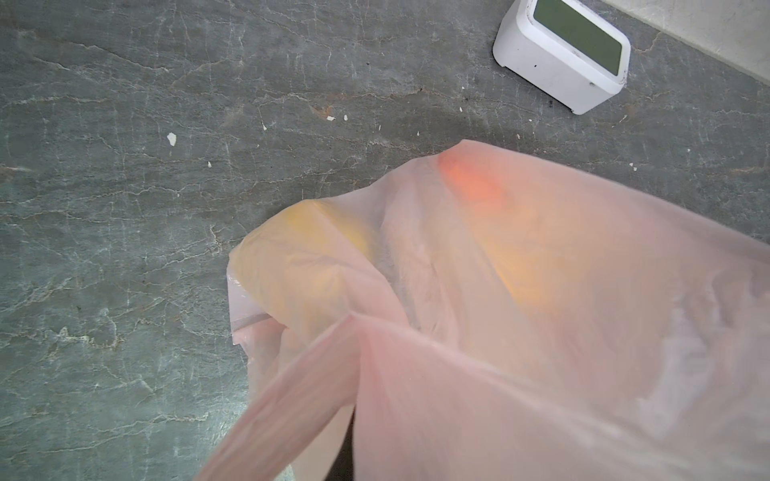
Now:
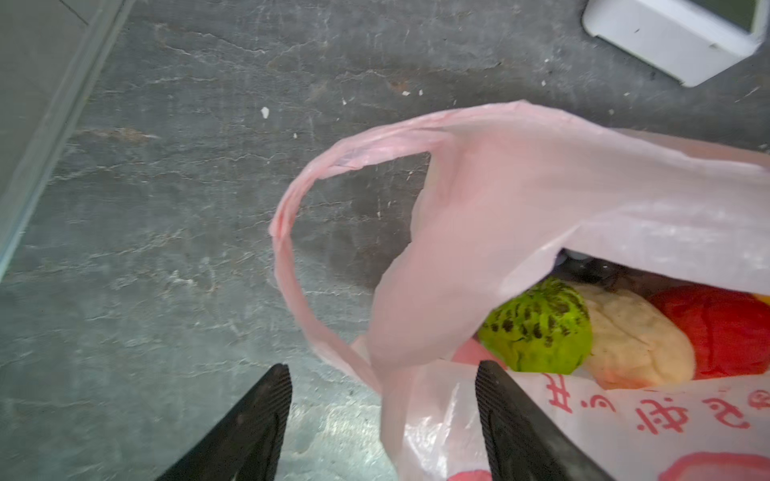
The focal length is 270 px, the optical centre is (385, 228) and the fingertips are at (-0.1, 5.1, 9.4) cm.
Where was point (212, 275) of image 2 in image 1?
[114, 327]
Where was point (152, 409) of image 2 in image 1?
out of view
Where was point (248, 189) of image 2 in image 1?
[155, 226]
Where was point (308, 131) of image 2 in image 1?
[224, 159]
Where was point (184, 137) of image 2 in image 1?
[67, 169]
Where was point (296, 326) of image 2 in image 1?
[220, 371]
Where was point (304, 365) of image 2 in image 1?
[231, 410]
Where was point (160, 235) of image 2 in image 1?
[40, 287]
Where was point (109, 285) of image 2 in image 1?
out of view
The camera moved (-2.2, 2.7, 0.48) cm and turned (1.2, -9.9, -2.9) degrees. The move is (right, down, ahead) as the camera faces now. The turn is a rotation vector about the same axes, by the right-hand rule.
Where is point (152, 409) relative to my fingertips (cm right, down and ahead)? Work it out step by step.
In image 1: out of view, so can't triangulate
Estimated depth ~ 20.3 cm
Right of the camera ~ -17.6 cm
Down from the camera ~ 12.7 cm
From the fingertips = (right, down, depth) - fingertips = (-17.6, 12.7, 20.3) - (-0.1, 5.1, 9.4) = (-17.5, 7.6, 10.9) cm
Is that point where the fingertips would close? no
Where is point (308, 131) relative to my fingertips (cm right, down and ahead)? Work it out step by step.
In image 1: (224, 159)
Lens distortion: small, but non-square pixels can throw off triangulation
Estimated depth ~ 24.4 cm
Right of the camera ~ -6.9 cm
Down from the camera ~ -8.2 cm
From the fingertips = (right, down, depth) - fingertips = (-6.9, -8.2, 24.4) - (-0.1, 5.1, 9.4) = (-6.8, -13.3, 15.0) cm
Is that point where the fingertips would close? no
